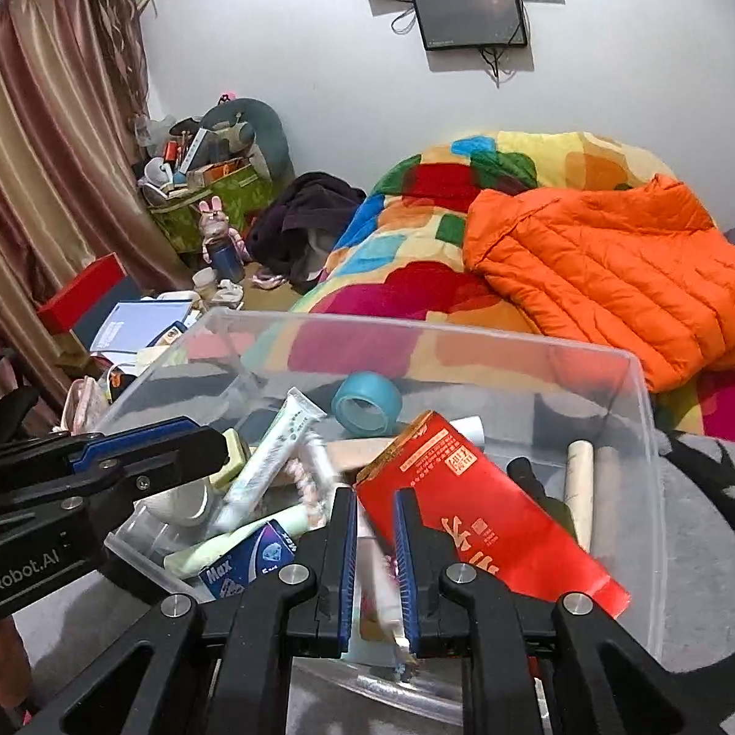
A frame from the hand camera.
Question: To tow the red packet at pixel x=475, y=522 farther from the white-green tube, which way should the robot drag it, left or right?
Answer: Right

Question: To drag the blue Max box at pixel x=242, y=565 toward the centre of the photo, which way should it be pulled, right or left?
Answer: Right

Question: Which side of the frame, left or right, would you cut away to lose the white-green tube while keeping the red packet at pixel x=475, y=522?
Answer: Left

